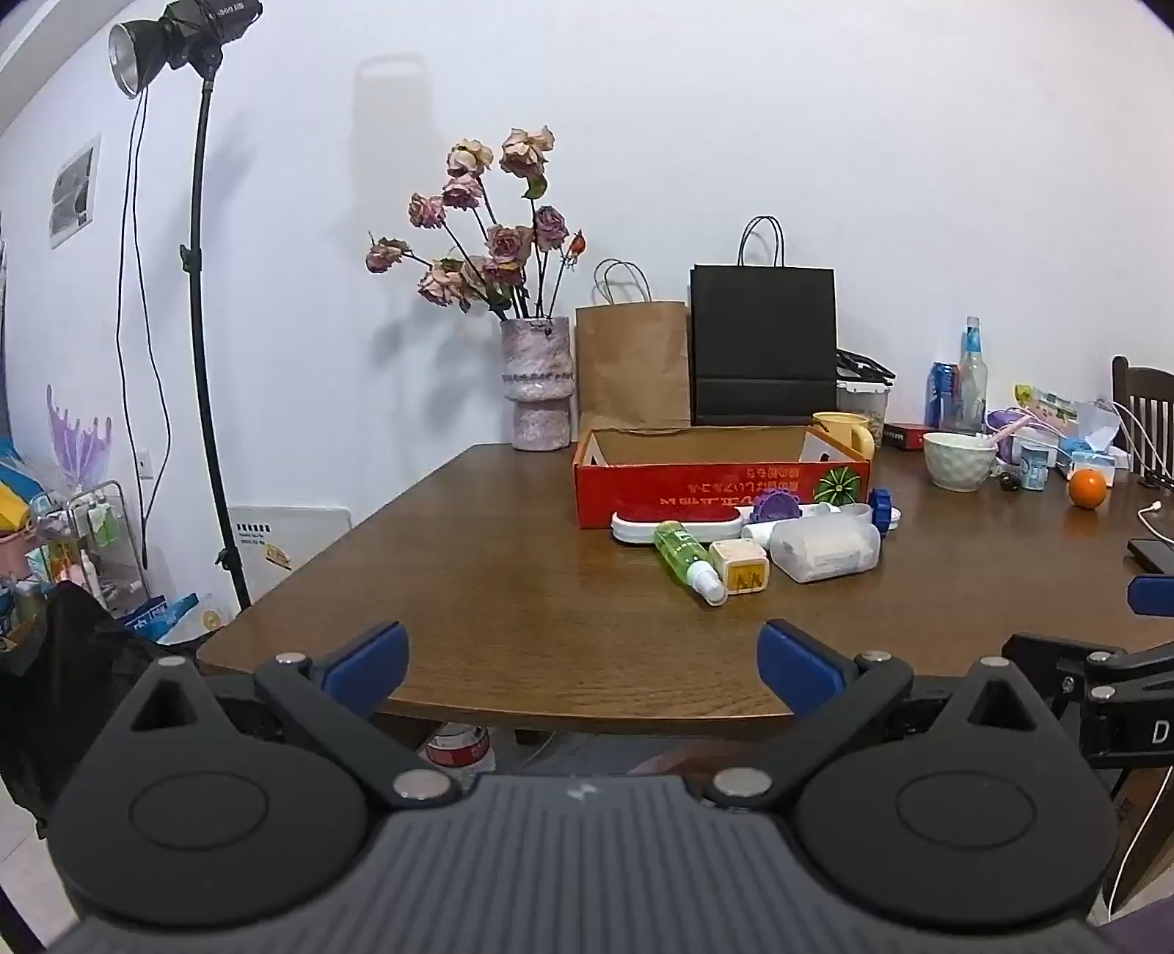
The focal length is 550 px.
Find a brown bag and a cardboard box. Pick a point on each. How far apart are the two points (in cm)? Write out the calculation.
Brown bag: pixel (629, 346), depth ≈ 97.4 cm
Cardboard box: pixel (605, 478), depth ≈ 57.5 cm
Offset across the image ≈ 25.7 cm
Depth offset = 97.4 - 57.5 = 39.9 cm
Total distance = √(offset across the image² + depth offset²) = √(25.7² + 39.9²) = 47.5 cm
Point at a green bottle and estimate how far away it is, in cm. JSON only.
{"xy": [674, 541], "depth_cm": 48.0}
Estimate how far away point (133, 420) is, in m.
1.26
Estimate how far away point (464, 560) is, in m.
0.53
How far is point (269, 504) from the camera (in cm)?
125.7
